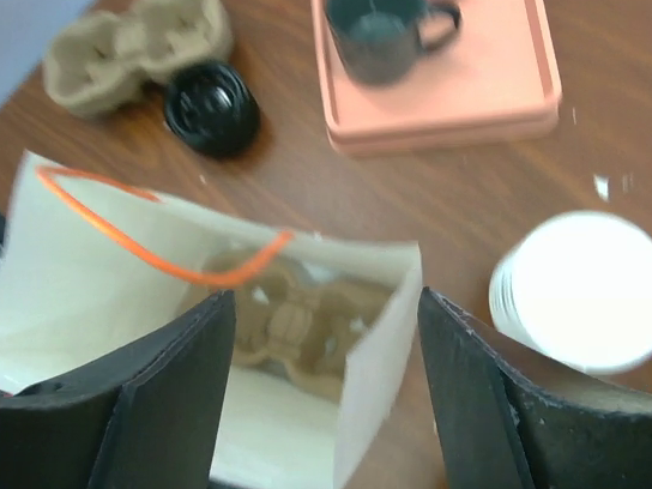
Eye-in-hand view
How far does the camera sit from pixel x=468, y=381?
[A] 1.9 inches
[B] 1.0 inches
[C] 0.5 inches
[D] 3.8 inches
[D] 3.8 inches
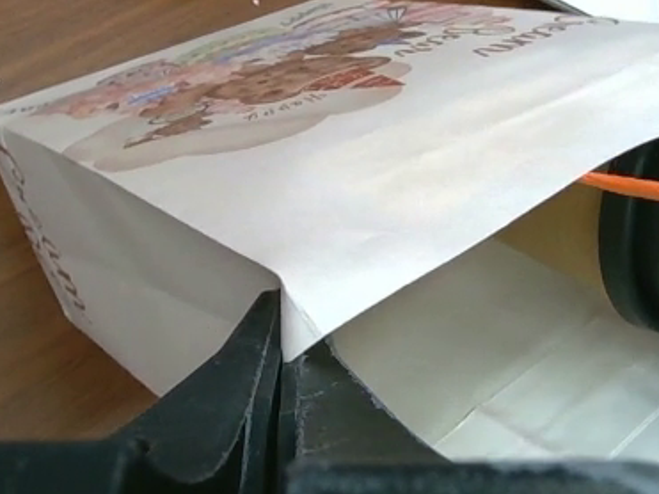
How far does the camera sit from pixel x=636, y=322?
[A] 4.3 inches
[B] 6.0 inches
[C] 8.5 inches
[C] 8.5 inches
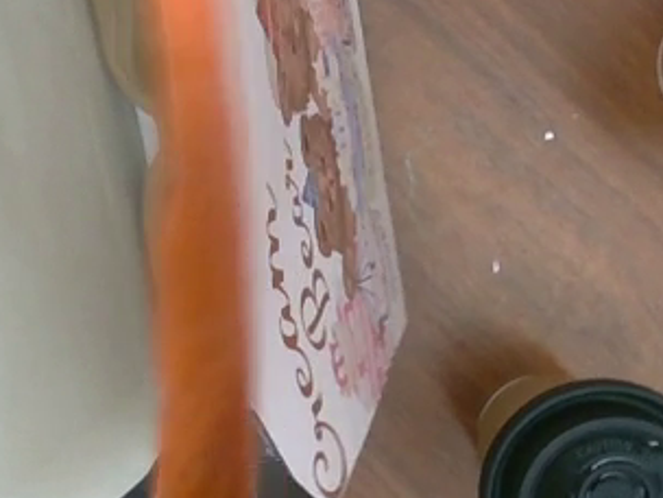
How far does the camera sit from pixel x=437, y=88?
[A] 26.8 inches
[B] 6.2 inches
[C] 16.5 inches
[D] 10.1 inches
[C] 16.5 inches
